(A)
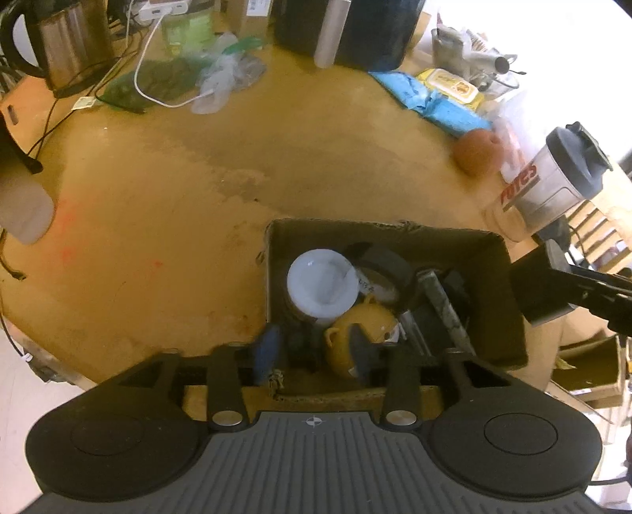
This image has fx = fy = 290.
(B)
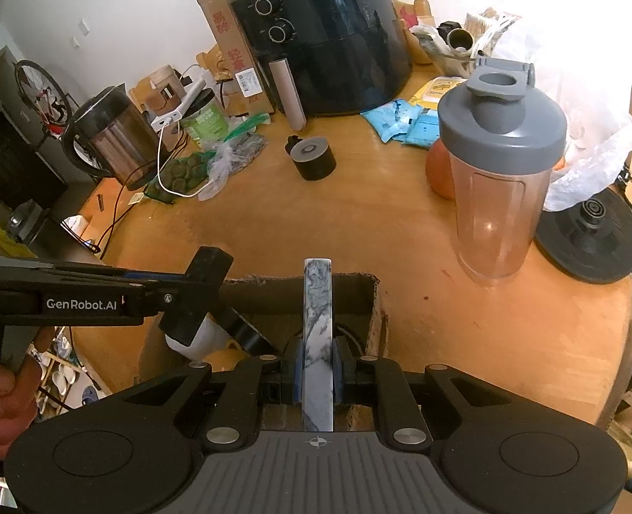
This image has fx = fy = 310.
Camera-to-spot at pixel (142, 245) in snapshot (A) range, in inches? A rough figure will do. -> 10
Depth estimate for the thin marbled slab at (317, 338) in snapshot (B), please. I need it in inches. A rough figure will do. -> 5
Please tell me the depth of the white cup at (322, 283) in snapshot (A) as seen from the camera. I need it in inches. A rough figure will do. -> 8
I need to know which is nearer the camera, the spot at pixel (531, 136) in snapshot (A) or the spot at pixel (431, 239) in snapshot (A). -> spot at pixel (431, 239) in snapshot (A)
